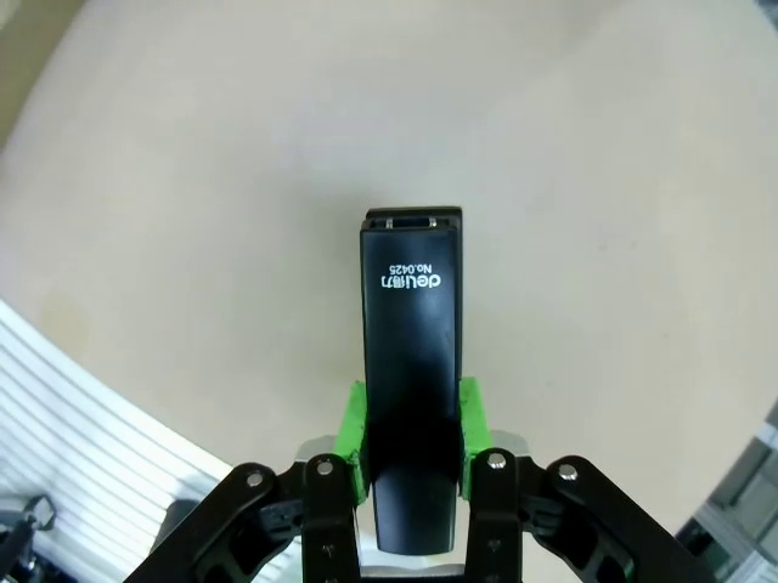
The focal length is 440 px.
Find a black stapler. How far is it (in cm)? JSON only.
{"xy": [410, 316], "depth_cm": 12.4}
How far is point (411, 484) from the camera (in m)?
0.134
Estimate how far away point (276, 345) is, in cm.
27.4
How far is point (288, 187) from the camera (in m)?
0.253
